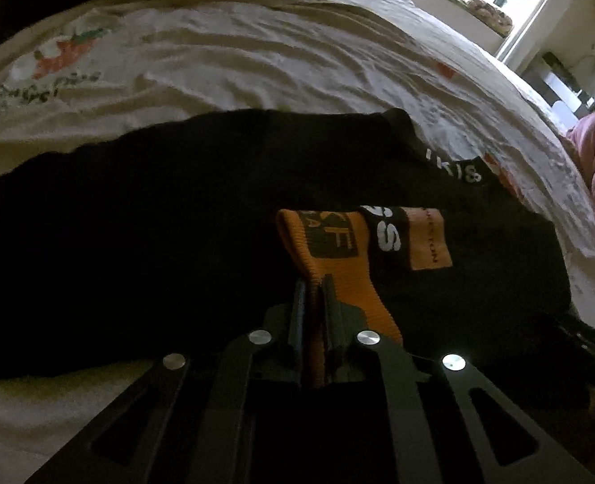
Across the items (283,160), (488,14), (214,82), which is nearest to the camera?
(283,160)

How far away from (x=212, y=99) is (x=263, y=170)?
9.0cm

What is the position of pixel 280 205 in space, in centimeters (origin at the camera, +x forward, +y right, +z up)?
(15.4, -0.9, 2.0)

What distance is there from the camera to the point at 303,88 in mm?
230

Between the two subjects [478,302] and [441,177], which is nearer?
[478,302]

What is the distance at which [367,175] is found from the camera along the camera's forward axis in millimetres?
187

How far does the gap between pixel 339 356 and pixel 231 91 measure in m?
0.216

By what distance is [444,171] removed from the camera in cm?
22.4

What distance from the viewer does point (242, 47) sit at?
24.0 centimetres

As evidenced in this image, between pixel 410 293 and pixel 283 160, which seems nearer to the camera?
pixel 410 293

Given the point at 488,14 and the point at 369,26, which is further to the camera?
the point at 488,14

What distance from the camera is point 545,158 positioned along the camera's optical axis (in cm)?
39.6

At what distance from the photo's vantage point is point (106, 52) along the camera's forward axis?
0.188 meters

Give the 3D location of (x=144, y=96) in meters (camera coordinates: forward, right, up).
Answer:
(0.172, -0.125, 0.112)

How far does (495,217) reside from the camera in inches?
8.58

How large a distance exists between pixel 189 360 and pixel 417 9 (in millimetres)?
1620

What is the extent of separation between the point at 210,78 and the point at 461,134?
1.025 feet

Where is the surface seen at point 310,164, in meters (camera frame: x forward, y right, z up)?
(0.177, 0.008, 0.051)

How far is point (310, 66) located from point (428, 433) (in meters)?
0.317

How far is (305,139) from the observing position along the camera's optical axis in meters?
0.187

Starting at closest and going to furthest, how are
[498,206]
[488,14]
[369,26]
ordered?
[498,206]
[369,26]
[488,14]

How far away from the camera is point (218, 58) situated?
21.9 cm

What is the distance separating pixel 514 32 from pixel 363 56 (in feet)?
9.225
